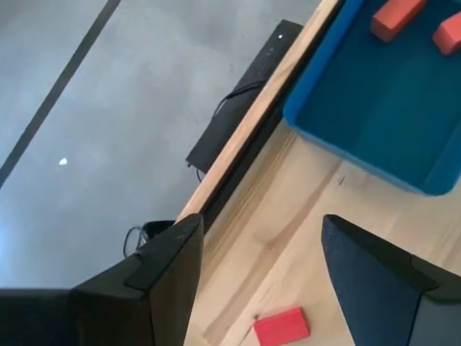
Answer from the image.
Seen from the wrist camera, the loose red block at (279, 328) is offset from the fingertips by 1.4 in right.
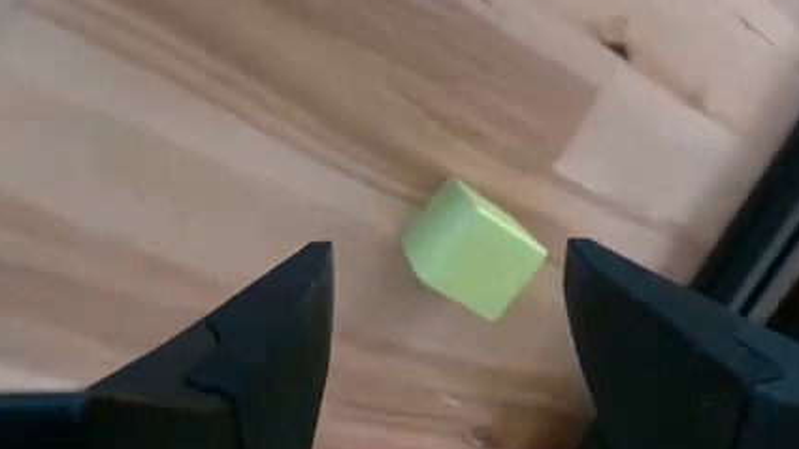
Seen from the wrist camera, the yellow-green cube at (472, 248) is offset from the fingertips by 0.5 in right.
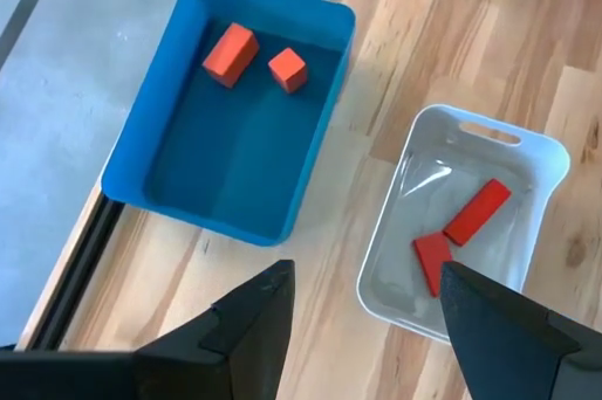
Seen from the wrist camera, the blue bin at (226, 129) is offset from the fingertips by 5.5 in left.
